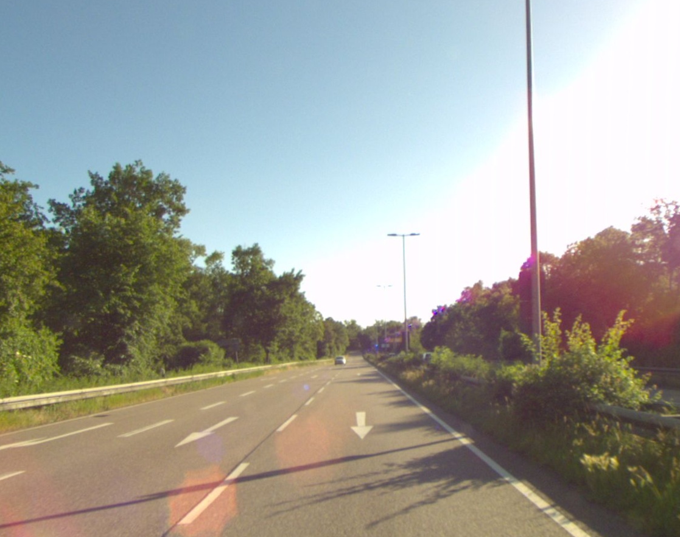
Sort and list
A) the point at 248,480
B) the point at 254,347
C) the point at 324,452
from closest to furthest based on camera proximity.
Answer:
the point at 248,480, the point at 324,452, the point at 254,347

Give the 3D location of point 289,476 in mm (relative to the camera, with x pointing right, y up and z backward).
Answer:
(-712, -2888, -7353)

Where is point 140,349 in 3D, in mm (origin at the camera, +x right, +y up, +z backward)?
(-11397, -4733, -31425)

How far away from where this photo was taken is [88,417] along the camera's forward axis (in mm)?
16845

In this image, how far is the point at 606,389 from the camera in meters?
7.98

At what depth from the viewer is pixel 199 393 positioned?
2749 cm

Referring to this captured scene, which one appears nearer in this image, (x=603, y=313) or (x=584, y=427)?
(x=584, y=427)

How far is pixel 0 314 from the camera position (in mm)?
21393

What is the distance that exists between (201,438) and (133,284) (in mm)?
19009

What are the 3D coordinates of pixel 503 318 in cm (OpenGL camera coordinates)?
(2084, -651, -7017)

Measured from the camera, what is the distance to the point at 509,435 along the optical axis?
9001 millimetres

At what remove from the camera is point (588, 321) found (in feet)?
132

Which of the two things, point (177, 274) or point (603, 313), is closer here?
point (177, 274)

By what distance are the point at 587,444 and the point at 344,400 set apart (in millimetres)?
13089

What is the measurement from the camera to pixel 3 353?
1935 cm

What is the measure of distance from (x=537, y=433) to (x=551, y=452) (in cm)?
142

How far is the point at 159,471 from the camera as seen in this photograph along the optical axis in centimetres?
823

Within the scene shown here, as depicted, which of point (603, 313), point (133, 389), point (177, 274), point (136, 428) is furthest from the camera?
point (603, 313)

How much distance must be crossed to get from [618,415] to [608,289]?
42.1 metres

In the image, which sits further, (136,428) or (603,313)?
(603,313)

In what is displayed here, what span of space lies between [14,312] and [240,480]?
17.8 m

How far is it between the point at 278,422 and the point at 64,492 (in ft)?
23.0

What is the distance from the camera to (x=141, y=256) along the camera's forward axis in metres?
30.0
